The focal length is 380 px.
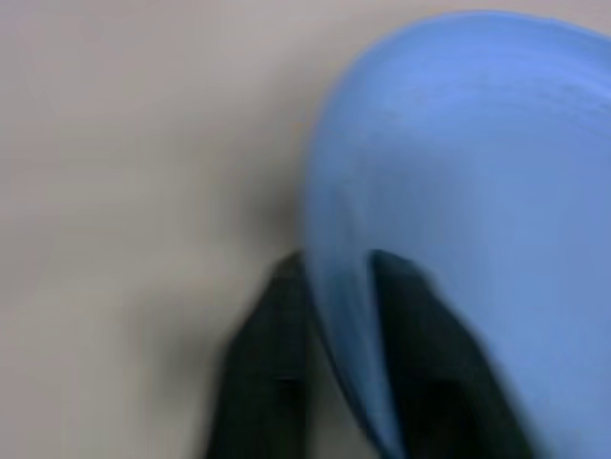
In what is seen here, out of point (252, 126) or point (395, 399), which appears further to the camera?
point (252, 126)

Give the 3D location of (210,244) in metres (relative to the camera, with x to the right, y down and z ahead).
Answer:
(-0.025, 0.003, 0.102)

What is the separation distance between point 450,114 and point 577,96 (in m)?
0.061

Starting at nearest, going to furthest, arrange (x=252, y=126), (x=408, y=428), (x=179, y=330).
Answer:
(x=408, y=428) → (x=179, y=330) → (x=252, y=126)

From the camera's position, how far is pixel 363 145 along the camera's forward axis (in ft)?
0.397

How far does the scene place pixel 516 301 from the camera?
109 mm

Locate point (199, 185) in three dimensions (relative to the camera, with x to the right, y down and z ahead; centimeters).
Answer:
(-3.1, -1.4, 11.0)

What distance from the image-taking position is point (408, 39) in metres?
0.134

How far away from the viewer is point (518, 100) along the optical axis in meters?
0.146

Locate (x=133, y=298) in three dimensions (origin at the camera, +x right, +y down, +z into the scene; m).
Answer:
(-0.043, 0.017, 0.093)

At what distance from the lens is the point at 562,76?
15.1 cm

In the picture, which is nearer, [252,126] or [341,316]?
[341,316]

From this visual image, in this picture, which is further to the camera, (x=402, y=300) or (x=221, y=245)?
(x=221, y=245)

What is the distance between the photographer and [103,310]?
9.2 centimetres

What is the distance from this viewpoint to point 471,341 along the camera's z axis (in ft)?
0.223

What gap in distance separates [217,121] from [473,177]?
3.48 inches

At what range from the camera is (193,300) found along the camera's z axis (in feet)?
0.309

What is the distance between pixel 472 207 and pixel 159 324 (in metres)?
0.101

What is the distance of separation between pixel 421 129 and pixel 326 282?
0.239ft

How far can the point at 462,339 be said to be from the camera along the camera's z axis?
0.067m

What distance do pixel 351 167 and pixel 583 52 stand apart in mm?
119

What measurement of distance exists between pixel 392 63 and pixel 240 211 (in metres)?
0.076

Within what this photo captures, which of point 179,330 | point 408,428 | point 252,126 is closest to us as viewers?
point 408,428
